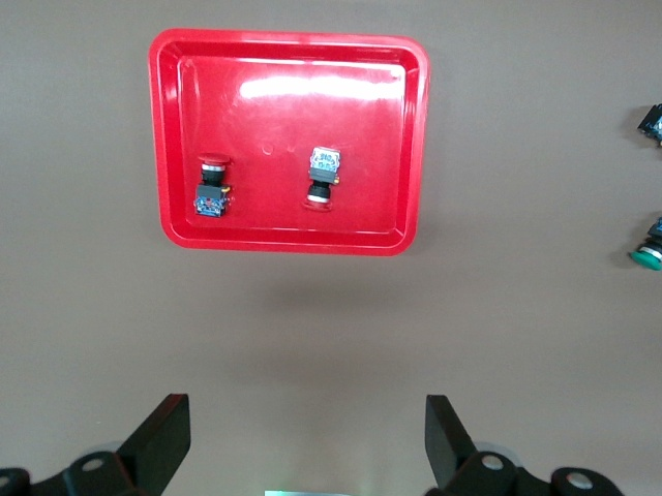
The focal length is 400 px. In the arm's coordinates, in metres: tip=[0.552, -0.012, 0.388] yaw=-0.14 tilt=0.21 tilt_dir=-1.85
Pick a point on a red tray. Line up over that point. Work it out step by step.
Red tray: pixel (256, 97)
Where the gripper would land: (334, 214)
Offset right in the picture: about -0.096 m
Offset up in the picture: about 0.151 m
Picture right, in the arm's axes = (cos(yaw), sin(yaw)) = (cos(-0.14), sin(-0.14)) = (0.990, -0.140)
Picture up, in the arm's axes = (-sin(yaw), cos(yaw)) = (0.140, 0.990)
Move = offset right * picture right + offset up * picture up = -0.096 * (0.990, -0.140) + 0.151 * (0.140, 0.990) = (-0.074, 0.163) m
Target = tip + move = (0.552, -0.012) + (-0.074, 0.163) = (0.478, 0.151) m
Length of the move = sqrt((-0.074)^2 + 0.163^2) = 0.179 m
Lined up to begin with (within 0.02 m)? 0.179 >= 0.02, so no
